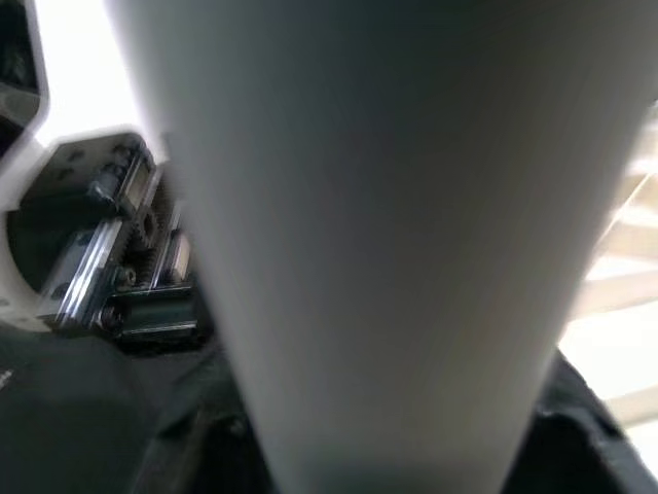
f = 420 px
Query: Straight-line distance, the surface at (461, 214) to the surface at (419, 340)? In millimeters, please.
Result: 18 millimeters
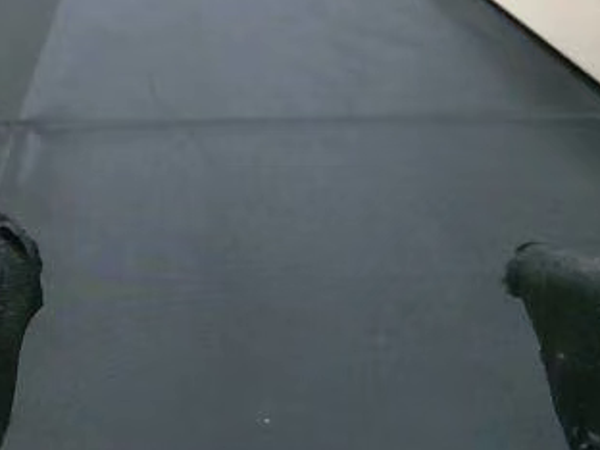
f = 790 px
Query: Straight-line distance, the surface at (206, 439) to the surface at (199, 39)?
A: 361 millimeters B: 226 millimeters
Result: B: 226 millimeters
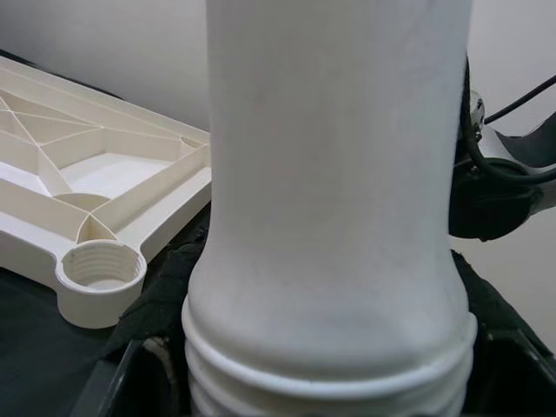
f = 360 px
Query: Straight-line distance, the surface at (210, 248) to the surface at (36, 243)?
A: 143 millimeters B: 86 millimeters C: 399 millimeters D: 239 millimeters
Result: D: 239 millimeters
